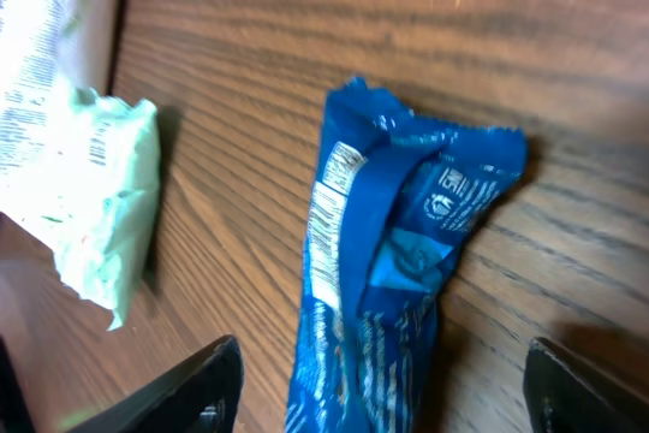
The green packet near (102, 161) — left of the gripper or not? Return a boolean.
true
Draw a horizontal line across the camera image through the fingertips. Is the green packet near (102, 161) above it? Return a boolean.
true
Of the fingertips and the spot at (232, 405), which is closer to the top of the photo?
the fingertips
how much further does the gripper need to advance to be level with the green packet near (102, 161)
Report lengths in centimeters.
approximately 11.9 centimeters
